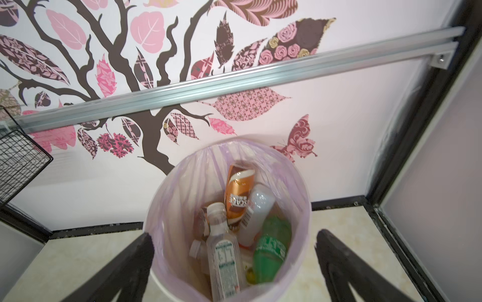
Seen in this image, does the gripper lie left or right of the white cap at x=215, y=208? Right
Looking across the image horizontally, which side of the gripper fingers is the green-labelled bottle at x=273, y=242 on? Right
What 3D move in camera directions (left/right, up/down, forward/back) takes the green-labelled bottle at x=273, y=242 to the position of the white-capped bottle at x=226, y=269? Left 8.7 centimetres, down 2.5 centimetres, back 3.3 centimetres
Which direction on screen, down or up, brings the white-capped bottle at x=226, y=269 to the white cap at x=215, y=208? Up
